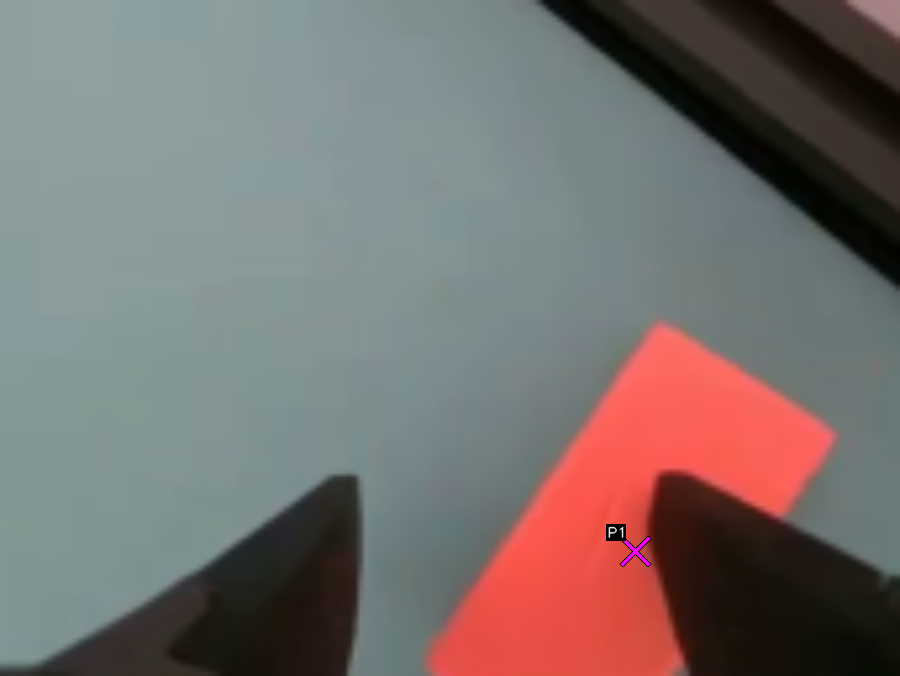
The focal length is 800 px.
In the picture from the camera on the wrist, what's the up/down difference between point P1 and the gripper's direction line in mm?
Down by 3 millimetres
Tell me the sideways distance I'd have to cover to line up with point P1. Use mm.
Right by 16 millimetres
